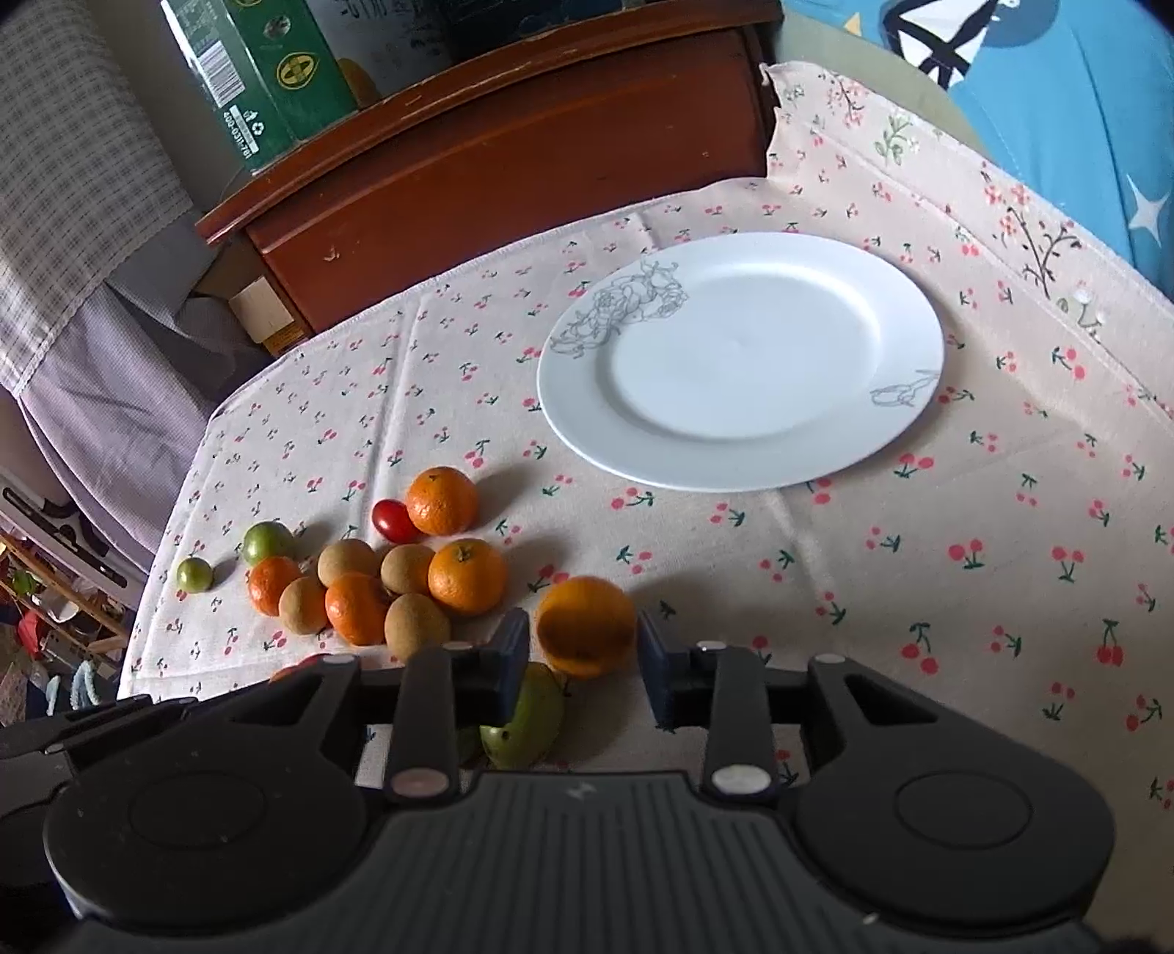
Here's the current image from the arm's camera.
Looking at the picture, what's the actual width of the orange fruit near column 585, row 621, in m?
roughly 0.029 metres
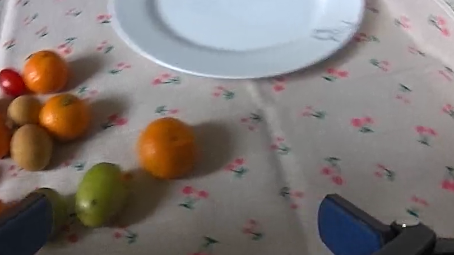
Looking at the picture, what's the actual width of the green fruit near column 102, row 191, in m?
roughly 0.027 metres
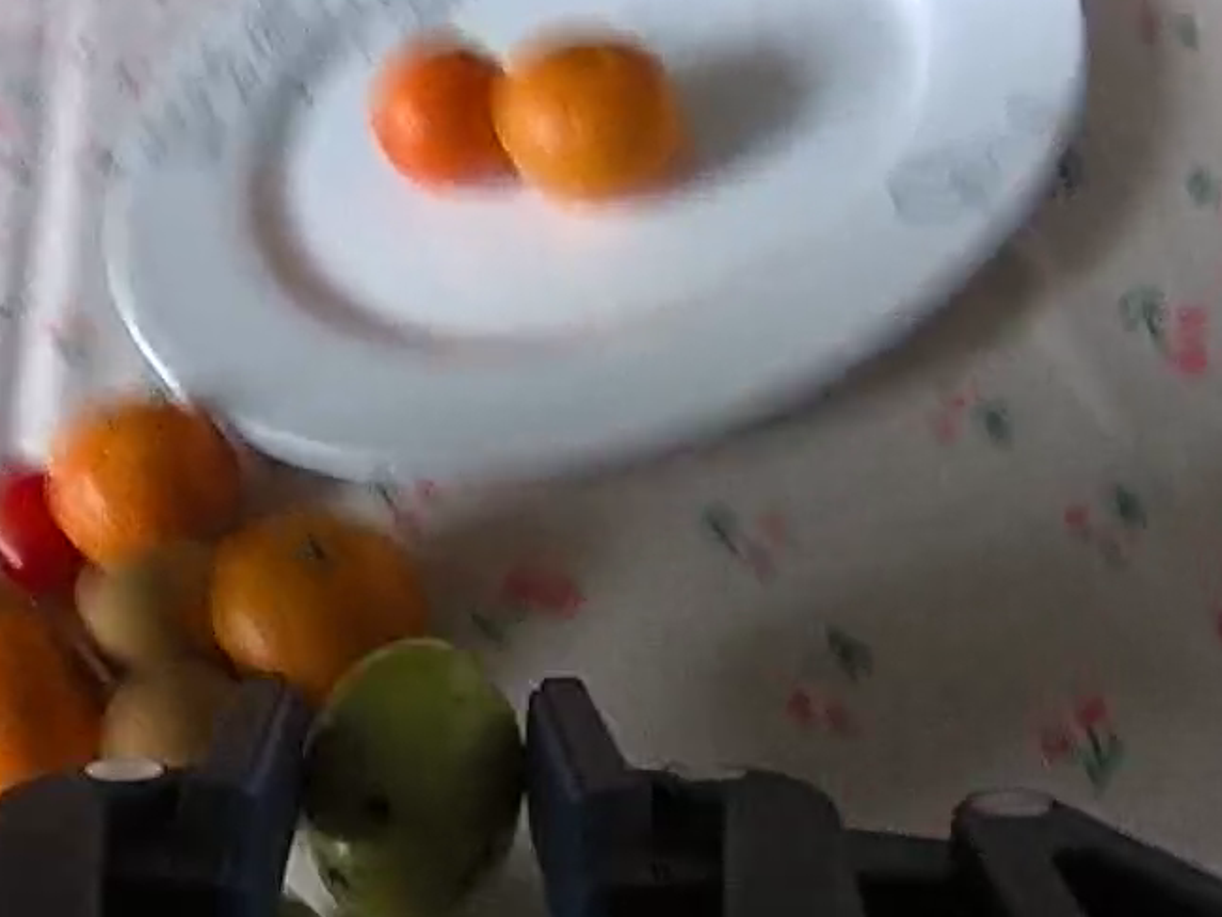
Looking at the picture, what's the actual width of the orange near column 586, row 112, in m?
roughly 0.035 metres
